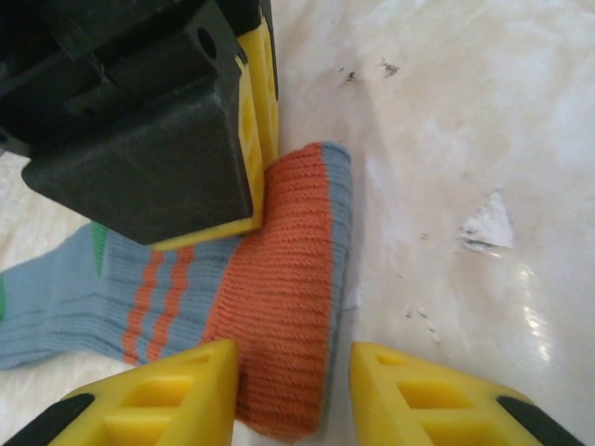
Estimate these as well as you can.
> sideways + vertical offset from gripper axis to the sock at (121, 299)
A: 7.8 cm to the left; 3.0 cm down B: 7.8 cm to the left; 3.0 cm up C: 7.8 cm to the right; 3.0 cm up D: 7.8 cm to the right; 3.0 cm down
A
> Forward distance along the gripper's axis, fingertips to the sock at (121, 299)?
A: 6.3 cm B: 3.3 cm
A
